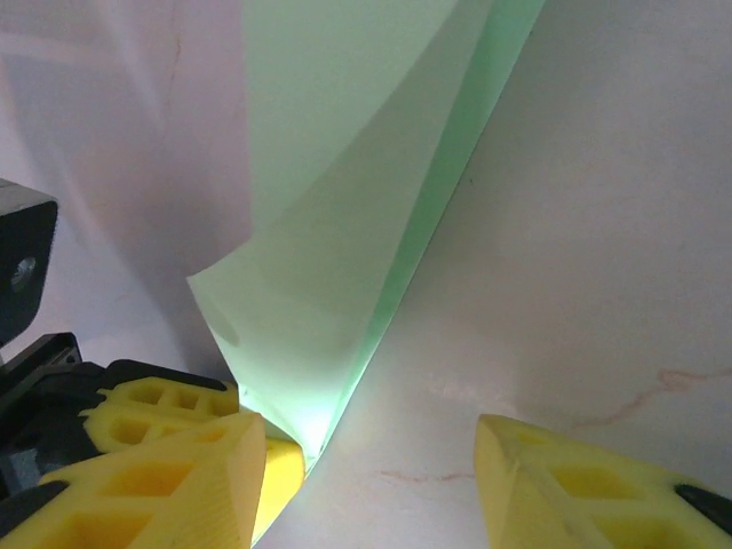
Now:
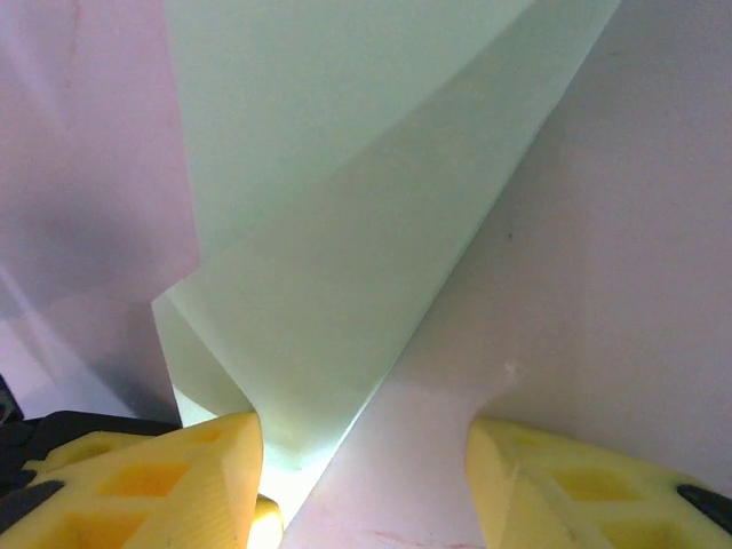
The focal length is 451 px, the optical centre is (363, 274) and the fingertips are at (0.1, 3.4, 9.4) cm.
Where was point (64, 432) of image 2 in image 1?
[127, 374]
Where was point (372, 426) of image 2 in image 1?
[384, 367]
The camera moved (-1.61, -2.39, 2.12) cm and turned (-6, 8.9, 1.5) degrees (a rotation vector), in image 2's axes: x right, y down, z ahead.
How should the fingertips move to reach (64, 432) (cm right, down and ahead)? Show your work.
Match in image 1: (127, 374)
Lens distortion: small
Without the rotation = (127, 374) rotated by (6, -8.9, -1.5) degrees = (37, 340)
Parallax in y = 340 - 432 = -92 px
Pixels from centre = 340 - 274 = 66 px
Depth = (focal length * move down - pixels from centre * move ahead) / parallax = (451 * (-2.39) - 66 * 2.12) / (-92) = (-1077.89 - 139.92) / (-92) = -1217.81 / (-92) = 13.2 cm
Right of the camera = (x - centre x) * depth / focal length = (64 - 363) * 13.2 / 451 = -8.8 cm
Down from the camera = (y - centre y) * depth / focal length = (432 - 274) * 13.2 / 451 = 4.6 cm
Offset = (right, down, depth) - fingertips = (-8.8, 4.6, 13.2) - (0.1, 3.4, 9.4) = (-8.9, 1.2, 3.8) cm
Between the fingers? no
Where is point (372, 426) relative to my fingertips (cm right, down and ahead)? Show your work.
Match in image 1: (384, 367)
Lens distortion: small
Without the rotation = (384, 367) rotated by (6, -8.9, -1.5) degrees = (316, 319)
Parallax in y = 319 - 426 = -107 px
Pixels from centre = 319 - 274 = 45 px
Depth = (focal length * move down - pixels from centre * move ahead) / parallax = (451 * (-2.39) - 45 * 2.12) / (-107) = (-1077.89 - 95.4) / (-107) = -1173.29 / (-107) = 11.0 cm
Right of the camera = (x - centre x) * depth / focal length = (372 - 363) * 11.0 / 451 = 0.2 cm
Down from the camera = (y - centre y) * depth / focal length = (426 - 274) * 11.0 / 451 = 3.7 cm
Offset = (right, down, depth) - fingertips = (0.2, 3.7, 11.0) - (0.1, 3.4, 9.4) = (0.1, 0.3, 1.6) cm
Between the fingers? maybe
